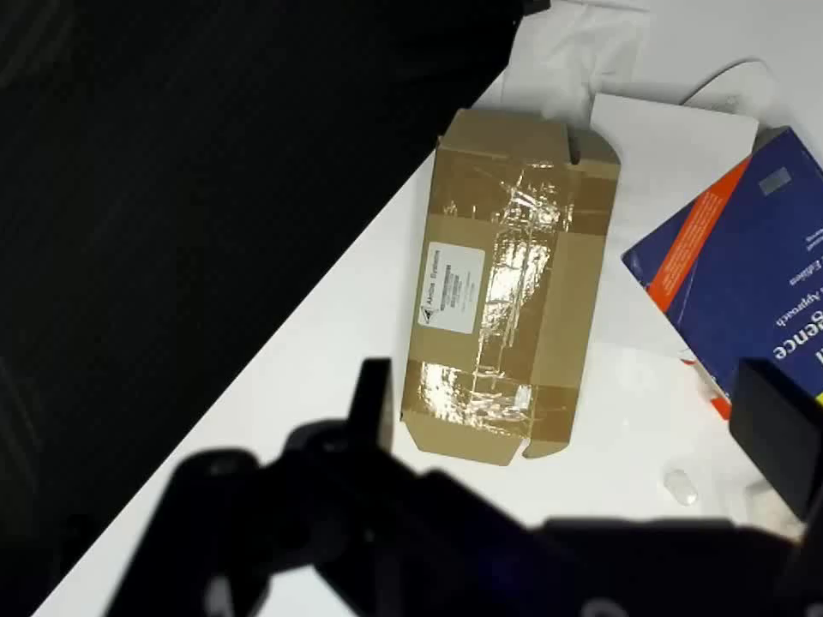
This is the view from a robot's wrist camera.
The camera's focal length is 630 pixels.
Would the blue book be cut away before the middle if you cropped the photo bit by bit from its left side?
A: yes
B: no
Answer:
B
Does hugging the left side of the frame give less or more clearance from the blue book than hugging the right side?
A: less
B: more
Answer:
B
